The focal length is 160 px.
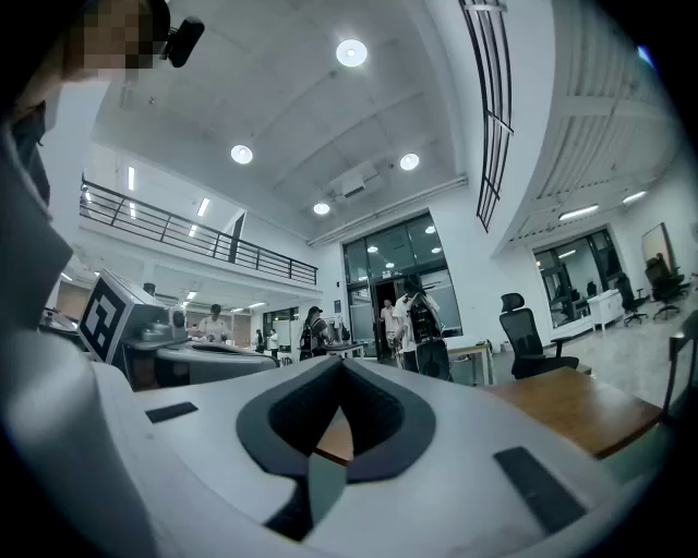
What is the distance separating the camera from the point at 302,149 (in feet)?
11.289

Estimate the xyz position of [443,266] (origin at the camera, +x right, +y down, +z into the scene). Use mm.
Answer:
(2578, -291, 4018)

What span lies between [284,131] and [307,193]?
1.976 meters

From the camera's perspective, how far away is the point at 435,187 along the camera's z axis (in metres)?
3.902

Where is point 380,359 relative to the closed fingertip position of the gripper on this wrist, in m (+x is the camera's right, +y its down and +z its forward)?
(0.970, 2.296, 4.290)

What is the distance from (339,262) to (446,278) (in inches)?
132.42

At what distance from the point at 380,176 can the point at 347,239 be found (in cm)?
228.9

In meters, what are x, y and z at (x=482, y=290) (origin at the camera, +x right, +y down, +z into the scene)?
(3.205, 0.308, 3.233)

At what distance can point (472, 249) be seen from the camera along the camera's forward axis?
3.470 metres

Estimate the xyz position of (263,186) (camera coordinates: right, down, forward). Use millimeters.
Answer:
(-2470, -2696, 4241)

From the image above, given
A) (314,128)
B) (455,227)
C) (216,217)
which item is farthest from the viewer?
(216,217)

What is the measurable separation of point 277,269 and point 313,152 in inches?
135.20

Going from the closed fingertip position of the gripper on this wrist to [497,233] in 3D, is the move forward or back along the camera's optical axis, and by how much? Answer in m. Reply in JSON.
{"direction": "forward", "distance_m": 2.438}

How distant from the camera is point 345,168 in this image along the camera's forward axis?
4.041 metres

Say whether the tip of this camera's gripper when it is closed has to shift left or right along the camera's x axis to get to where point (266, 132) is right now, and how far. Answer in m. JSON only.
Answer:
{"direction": "left", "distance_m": 1.827}

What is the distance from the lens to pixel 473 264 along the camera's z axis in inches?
134.80

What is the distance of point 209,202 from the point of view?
159.62 inches

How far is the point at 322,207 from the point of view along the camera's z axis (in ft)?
14.626

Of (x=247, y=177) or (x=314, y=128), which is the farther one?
(x=247, y=177)

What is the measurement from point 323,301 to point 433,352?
4.704 m

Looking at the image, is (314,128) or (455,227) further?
(455,227)

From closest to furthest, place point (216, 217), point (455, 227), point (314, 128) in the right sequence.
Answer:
1. point (314, 128)
2. point (455, 227)
3. point (216, 217)

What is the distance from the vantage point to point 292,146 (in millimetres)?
3316

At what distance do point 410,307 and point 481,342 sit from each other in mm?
853

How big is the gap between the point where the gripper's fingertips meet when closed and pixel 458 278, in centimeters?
448.3

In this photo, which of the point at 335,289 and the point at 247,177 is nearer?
the point at 247,177

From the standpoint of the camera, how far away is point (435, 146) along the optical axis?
3136mm
